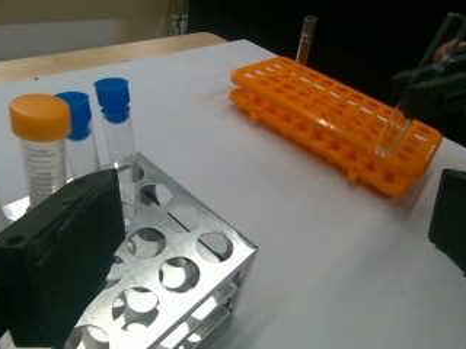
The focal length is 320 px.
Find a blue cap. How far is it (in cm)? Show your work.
Pixel: (76, 98)
Edges: (70, 91), (84, 139)
Apparent size = sqrt((84 - 70)^2 + (139 - 91)^2) = 50 px
Physical size: about 2.2 cm
Distance = focal length * physical size / apparent size = 320 * 2.2 / 50 = 14.1 cm
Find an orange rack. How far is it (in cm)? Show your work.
Pixel: (310, 108)
Edges: (231, 74), (424, 170)
Apparent size = sqrt((424 - 231)^2 + (170 - 74)^2) = 216 px
Physical size: about 23.9 cm
Distance = focal length * physical size / apparent size = 320 * 23.9 / 216 = 35.4 cm
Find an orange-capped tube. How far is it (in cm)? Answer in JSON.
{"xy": [40, 118], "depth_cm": 12.0}
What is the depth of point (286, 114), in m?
0.389
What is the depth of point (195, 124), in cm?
37.5
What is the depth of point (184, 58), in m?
0.506
